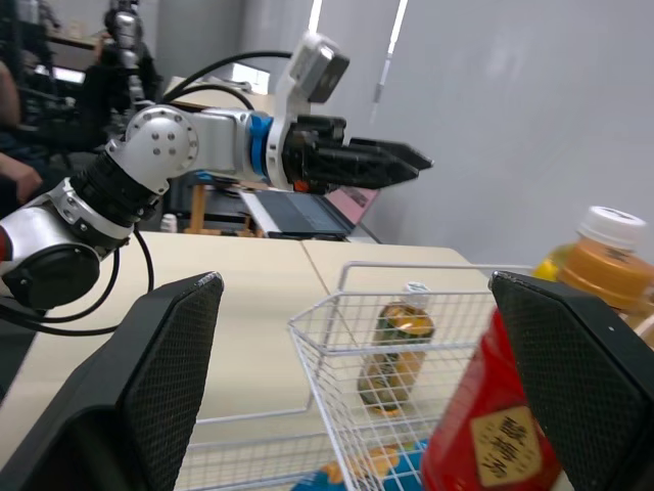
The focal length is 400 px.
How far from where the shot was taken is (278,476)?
36.7cm

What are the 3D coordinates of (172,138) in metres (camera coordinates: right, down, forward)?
(-0.124, -0.086, 0.321)

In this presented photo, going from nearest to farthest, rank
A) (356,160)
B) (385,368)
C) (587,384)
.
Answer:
(587,384) → (356,160) → (385,368)

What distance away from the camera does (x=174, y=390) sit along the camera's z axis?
70 mm

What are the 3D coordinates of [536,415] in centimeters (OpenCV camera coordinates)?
(4.4, 3.5, 8.1)

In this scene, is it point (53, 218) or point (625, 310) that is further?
point (53, 218)

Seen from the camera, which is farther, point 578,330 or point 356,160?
point 356,160

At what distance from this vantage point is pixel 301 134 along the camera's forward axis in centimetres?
32.7

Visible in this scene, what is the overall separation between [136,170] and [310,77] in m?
0.157

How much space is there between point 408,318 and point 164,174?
0.902 ft

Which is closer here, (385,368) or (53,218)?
(53,218)

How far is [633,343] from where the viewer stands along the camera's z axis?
0.065 metres

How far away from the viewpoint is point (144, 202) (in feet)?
1.097

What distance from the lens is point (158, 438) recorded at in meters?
0.064

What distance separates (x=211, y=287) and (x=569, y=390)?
3.01 inches

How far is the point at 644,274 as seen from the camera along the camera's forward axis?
0.184 metres

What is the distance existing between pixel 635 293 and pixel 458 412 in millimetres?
110

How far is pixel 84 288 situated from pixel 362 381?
301 millimetres

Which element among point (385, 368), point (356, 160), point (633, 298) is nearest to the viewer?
point (633, 298)

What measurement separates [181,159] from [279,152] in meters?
0.082

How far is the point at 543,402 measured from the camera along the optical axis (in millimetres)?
79

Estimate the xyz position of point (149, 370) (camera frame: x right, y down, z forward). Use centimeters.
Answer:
(-2.7, 1.9, 6.2)

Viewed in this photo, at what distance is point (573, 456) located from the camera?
0.070 metres
